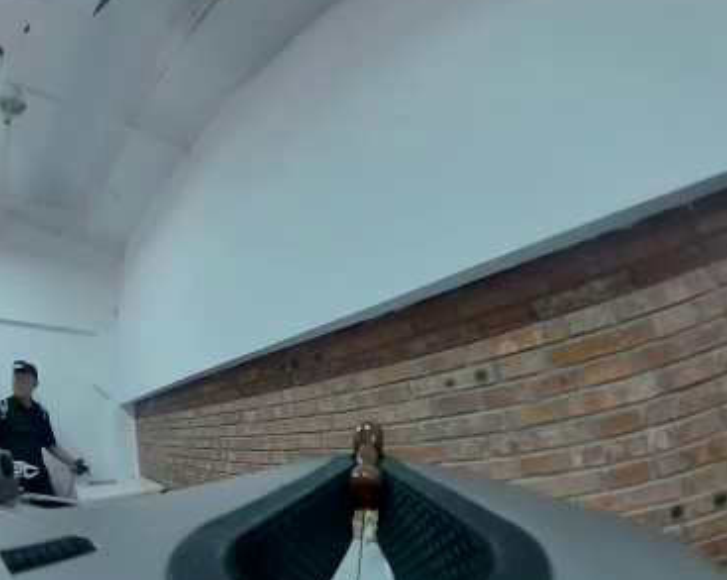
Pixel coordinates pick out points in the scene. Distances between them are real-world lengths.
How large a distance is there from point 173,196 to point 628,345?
256.2 cm

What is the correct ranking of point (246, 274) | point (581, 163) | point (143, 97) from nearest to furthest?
point (581, 163) < point (246, 274) < point (143, 97)

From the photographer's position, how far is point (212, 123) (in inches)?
70.16

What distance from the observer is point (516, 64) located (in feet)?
2.058

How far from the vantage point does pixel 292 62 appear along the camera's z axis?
1309mm

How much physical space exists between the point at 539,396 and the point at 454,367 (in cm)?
21.7

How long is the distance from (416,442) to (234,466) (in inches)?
37.77

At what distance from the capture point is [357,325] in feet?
3.039

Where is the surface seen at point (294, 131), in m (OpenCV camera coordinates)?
(-0.276, -0.640, 1.122)

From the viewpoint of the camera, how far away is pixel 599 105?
497 millimetres

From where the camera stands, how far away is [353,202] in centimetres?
84.7

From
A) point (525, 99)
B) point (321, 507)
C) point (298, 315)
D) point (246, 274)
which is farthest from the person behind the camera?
point (246, 274)

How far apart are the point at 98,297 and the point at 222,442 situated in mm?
2470

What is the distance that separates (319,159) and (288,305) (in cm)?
50.9

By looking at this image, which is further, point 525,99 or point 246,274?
point 246,274

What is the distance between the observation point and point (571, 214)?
1.664 feet

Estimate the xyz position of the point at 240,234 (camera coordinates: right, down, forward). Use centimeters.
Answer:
(-51.3, -23.8, 119.8)

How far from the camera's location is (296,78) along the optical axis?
123.5 cm

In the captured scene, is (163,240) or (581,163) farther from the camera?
(163,240)

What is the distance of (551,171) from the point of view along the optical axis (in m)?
0.544

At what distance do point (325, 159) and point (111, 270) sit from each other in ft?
10.161

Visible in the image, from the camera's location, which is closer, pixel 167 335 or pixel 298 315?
pixel 298 315

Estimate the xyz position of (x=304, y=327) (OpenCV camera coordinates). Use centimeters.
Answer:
(-17.7, 11.1, 86.9)
